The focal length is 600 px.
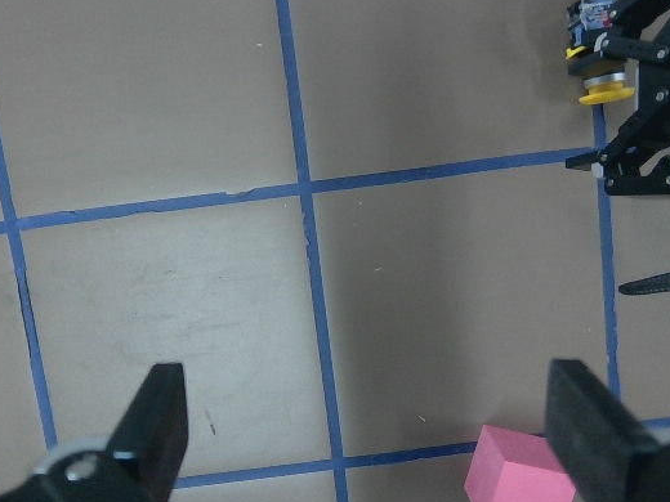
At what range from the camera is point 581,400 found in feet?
0.413

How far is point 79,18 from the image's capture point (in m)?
0.453

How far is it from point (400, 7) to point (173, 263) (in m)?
0.271

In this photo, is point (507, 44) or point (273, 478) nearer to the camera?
point (507, 44)

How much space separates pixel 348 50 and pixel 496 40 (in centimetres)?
11.6

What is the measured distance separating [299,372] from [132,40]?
11.73 inches

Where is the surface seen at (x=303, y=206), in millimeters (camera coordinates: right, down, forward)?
(-25, -36, 483)

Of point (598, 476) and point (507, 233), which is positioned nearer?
point (598, 476)

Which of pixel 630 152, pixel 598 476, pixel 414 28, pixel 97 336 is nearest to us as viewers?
pixel 598 476

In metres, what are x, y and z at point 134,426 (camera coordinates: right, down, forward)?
(-0.038, 0.033, 0.114)

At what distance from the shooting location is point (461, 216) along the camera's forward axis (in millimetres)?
488

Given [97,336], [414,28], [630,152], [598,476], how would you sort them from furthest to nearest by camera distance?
1. [97,336]
2. [414,28]
3. [630,152]
4. [598,476]

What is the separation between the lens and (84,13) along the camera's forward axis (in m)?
0.453

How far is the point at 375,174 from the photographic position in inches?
18.92

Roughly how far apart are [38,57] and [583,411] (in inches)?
18.58

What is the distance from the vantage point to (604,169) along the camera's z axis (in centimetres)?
38.9

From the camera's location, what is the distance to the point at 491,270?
1.629ft

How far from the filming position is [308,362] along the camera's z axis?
0.505 metres

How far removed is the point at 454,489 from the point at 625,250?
0.815ft

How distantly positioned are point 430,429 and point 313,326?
134 millimetres

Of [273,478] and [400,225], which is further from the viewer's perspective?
[273,478]

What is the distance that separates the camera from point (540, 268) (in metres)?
0.497

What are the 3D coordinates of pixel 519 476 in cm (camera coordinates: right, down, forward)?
(14.0, 17.1, 46.6)
